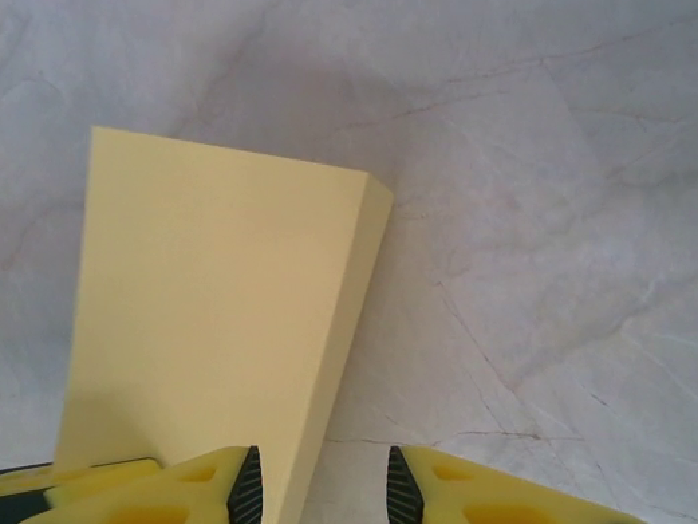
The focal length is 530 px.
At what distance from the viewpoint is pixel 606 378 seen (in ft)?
0.524

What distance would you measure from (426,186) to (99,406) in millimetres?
145

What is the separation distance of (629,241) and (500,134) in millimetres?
50

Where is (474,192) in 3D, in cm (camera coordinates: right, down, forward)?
(4.1, -2.3, 17.6)

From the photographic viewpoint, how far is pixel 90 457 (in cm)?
19.0

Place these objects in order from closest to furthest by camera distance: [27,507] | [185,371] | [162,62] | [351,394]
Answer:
[27,507] < [185,371] < [351,394] < [162,62]

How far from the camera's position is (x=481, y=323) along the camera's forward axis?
0.585ft

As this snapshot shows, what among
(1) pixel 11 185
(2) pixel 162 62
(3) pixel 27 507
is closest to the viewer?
(3) pixel 27 507

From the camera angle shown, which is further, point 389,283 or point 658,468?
point 389,283

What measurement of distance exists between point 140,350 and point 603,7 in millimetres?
184

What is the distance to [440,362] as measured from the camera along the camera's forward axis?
187mm

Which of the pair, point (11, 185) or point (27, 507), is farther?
point (11, 185)

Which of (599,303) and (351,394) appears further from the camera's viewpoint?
(351,394)

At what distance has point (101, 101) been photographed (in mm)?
277

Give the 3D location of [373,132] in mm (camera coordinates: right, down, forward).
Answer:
(9, -47, 194)

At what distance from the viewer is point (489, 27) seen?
16.9 centimetres

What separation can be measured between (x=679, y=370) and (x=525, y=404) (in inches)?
1.74

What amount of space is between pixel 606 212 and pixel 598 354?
0.138 feet

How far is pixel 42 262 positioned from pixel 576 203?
310 millimetres

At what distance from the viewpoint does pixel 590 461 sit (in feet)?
0.538

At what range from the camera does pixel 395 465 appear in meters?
0.083

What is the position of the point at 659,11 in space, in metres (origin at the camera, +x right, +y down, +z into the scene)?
(0.083, -0.067, 0.146)

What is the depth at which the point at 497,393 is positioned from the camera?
0.582 ft
